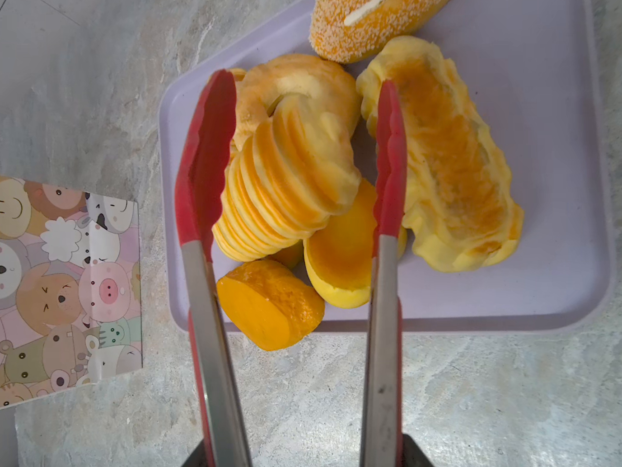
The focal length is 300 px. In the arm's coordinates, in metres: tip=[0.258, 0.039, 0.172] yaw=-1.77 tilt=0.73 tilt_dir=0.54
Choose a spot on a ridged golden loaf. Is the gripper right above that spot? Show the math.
Ridged golden loaf: pixel (290, 183)
Where the gripper would land: (408, 359)
Error right in the picture ~ -0.037 m
Error up in the picture ~ 0.101 m
Picture right, in the arm's axes = (cos(yaw), sin(yaw)) = (cos(-1.77), sin(-1.77)) = (-0.198, -0.980)
Picture up, in the arm's axes = (-sin(yaw), cos(yaw)) = (0.980, -0.198)
Move = error right * picture right + error up * picture up = -0.037 * (-0.198, -0.980) + 0.101 * (0.980, -0.198) = (0.106, 0.016) m
Goal = tip + move = (0.258, 0.039) + (0.106, 0.016) = (0.364, 0.055) m
Distance to move = sqrt(0.106**2 + 0.016**2) = 0.107 m
Lined up (within 0.02 m)? 0.107 >= 0.02, so no
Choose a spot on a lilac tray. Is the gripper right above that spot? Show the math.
Lilac tray: pixel (544, 296)
Where the gripper would land: (408, 359)
Error right in the picture ~ 0.083 m
Error up in the picture ~ 0.044 m
Picture right, in the arm's axes = (cos(yaw), sin(yaw)) = (cos(-1.77), sin(-1.77)) = (-0.198, -0.980)
Picture up, in the arm's axes = (-sin(yaw), cos(yaw)) = (0.980, -0.198)
Move = error right * picture right + error up * picture up = 0.083 * (-0.198, -0.980) + 0.044 * (0.980, -0.198) = (0.027, -0.090) m
Goal = tip + move = (0.258, 0.039) + (0.027, -0.090) = (0.285, -0.051) m
Distance to move = sqrt(0.027**2 + (-0.090)**2) = 0.094 m
Lined up (within 0.02 m)? 0.094 >= 0.02, so no
